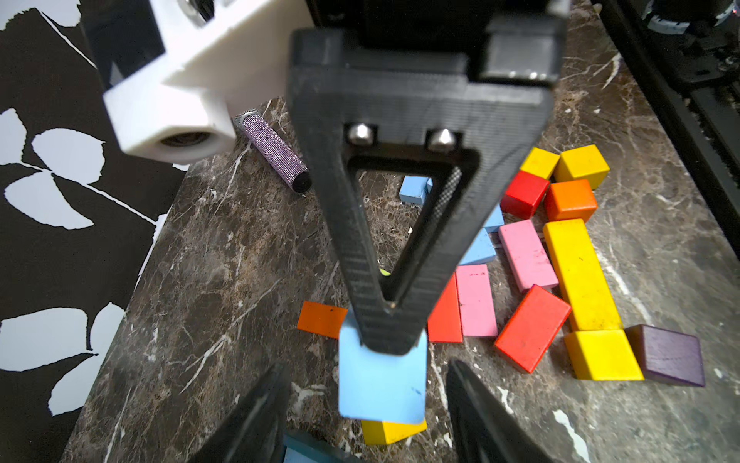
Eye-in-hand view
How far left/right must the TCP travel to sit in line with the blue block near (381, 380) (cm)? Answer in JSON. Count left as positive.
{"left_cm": -0.6}
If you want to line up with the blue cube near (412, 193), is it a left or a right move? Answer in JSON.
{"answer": "right"}
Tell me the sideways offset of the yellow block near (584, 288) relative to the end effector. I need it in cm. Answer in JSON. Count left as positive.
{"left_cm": -18.2}
